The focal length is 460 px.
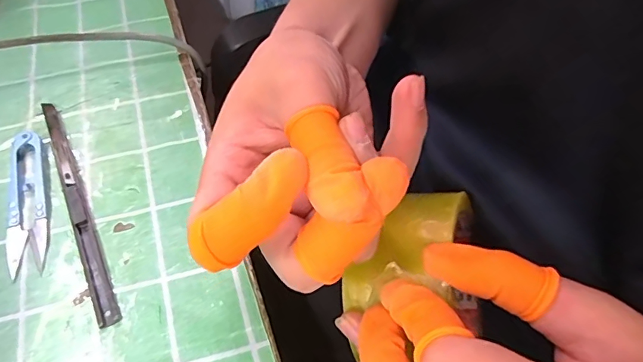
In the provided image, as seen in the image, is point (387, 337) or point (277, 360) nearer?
point (387, 337)

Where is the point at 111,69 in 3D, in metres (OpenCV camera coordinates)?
(-0.165, -0.087, 0.338)

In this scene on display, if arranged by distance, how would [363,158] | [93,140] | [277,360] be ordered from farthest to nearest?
[93,140] > [277,360] > [363,158]

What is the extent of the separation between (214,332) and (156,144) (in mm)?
135

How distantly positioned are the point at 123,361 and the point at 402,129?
0.17 meters

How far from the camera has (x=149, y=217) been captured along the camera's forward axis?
10.52 inches

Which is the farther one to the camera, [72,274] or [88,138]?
[88,138]

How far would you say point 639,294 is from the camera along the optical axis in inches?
8.65

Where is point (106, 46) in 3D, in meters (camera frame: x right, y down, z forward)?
(-0.172, -0.107, 0.345)

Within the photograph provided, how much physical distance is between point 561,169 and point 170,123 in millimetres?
230

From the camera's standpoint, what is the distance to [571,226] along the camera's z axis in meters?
0.23

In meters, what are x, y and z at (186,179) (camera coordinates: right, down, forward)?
(-0.087, -0.001, 0.286)

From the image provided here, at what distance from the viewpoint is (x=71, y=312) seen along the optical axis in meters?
0.23

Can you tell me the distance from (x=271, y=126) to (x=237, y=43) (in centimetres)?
26.5

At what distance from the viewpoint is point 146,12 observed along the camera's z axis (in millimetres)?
383

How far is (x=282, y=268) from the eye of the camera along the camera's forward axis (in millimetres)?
181

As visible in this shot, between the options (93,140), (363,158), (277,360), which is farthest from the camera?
(93,140)

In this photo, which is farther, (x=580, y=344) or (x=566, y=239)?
(x=566, y=239)

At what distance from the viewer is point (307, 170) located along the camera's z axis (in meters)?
0.17

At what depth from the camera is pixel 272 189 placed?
0.16 metres

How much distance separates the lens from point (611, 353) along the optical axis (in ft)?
0.59

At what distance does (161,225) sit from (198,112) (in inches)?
3.70

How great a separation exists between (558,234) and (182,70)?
26.5 centimetres
